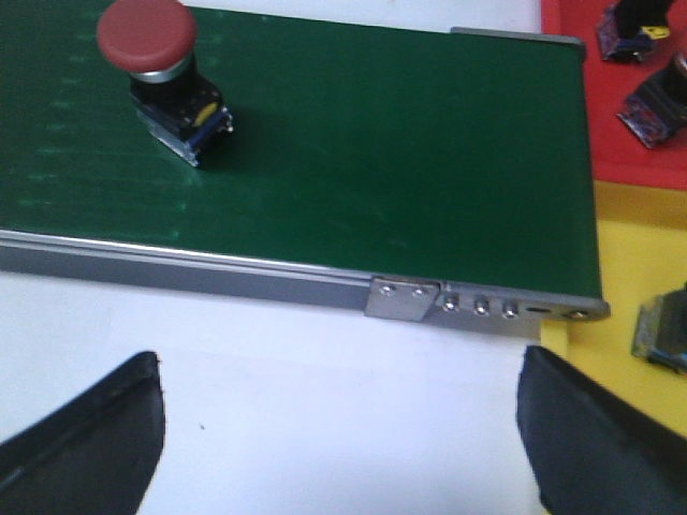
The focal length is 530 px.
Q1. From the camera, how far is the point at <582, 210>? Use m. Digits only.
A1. 0.264

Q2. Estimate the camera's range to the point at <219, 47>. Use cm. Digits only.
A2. 29.4

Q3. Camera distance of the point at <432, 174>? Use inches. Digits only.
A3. 10.6

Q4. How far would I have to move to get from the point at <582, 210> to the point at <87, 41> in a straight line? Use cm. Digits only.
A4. 27.8

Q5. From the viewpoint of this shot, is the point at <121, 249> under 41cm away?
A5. Yes

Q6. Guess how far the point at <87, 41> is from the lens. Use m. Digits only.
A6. 0.293

